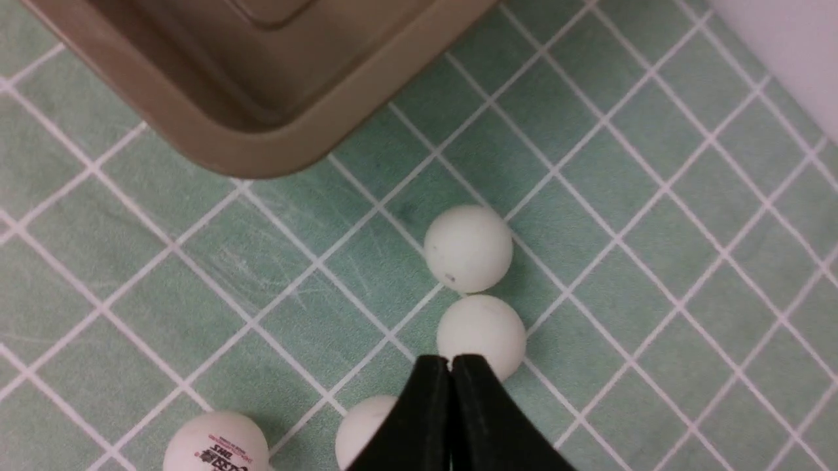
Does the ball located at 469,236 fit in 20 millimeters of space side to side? no
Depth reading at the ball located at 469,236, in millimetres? 253
